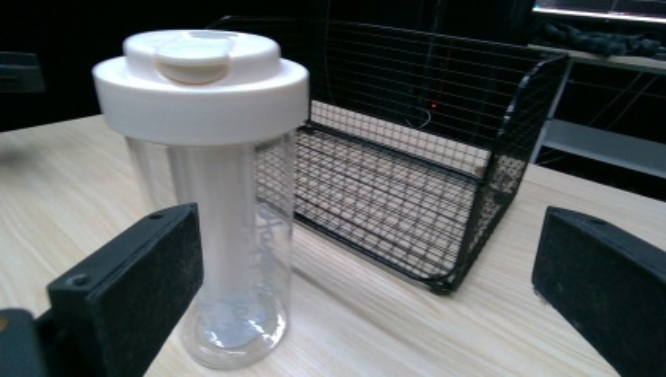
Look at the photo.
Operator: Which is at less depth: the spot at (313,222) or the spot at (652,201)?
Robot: the spot at (313,222)
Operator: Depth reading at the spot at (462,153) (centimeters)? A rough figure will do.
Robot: 51 cm
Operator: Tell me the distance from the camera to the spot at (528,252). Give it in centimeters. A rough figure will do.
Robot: 32 cm
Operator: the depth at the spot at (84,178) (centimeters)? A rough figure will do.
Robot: 38 cm
